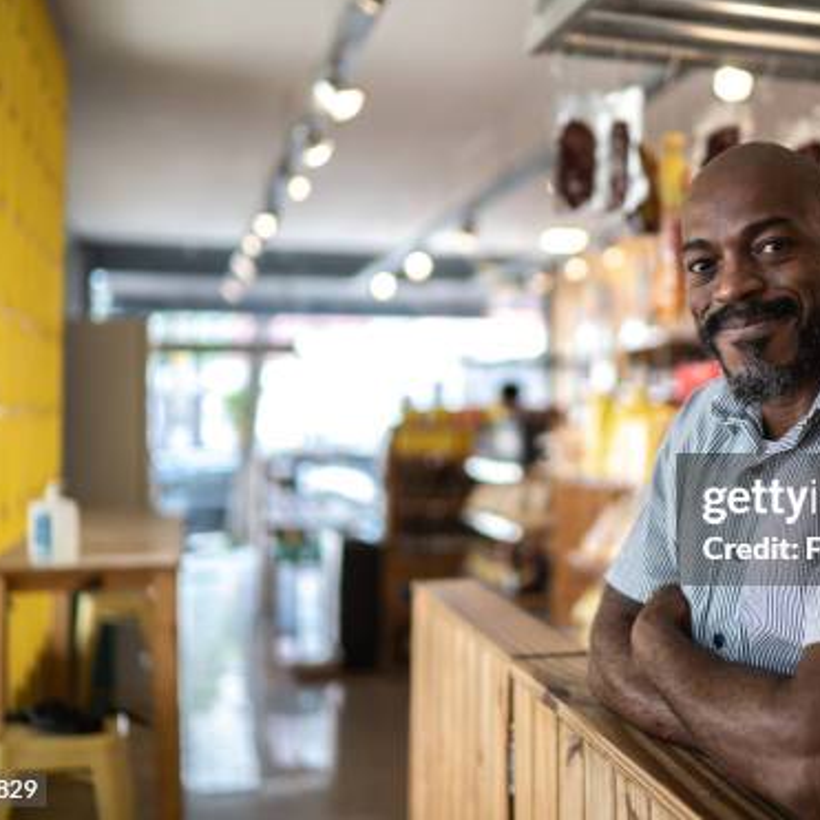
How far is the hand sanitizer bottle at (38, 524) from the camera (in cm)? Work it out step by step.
Edge pixels: (46, 486), (44, 564)
Real size ≈ 25.6 cm
Size in pixels = sqrt((46 - 44)^2 + (564 - 486)^2) = 78 px
Focal length ≈ 1170 px
Distance = focal length * real size / size in pixels = 1170 * 25.6 / 78 = 384.0 cm
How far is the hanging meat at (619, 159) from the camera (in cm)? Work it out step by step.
Edge pixels: (621, 119), (618, 209)
Real size ≈ 25.3 cm
Size in pixels = sqrt((621 - 618)^2 + (209 - 119)^2) = 90 px
Distance = focal length * real size / size in pixels = 1170 * 25.3 / 90 = 328.9 cm
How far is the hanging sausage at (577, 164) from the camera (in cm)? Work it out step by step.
Edge pixels: (578, 118), (572, 210)
Real size ≈ 26.0 cm
Size in pixels = sqrt((578 - 572)^2 + (210 - 118)^2) = 92 px
Distance = focal length * real size / size in pixels = 1170 * 26.0 / 92 = 330.7 cm
